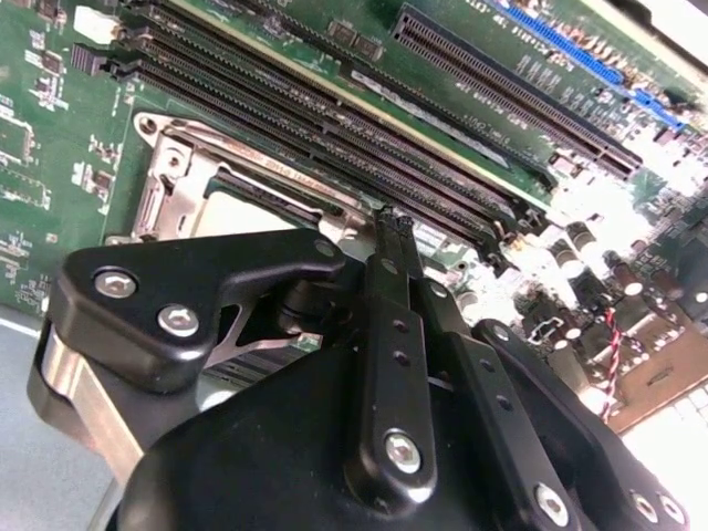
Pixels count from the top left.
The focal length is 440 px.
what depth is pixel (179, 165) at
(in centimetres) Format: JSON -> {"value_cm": 14.9}
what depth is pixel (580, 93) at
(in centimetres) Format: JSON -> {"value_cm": 13.6}
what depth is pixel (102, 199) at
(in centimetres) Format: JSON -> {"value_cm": 16.6}
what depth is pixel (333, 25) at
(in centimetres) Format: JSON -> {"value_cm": 12.8}
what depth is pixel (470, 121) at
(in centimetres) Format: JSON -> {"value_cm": 14.2}
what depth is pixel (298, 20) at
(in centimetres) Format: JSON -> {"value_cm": 12.8}
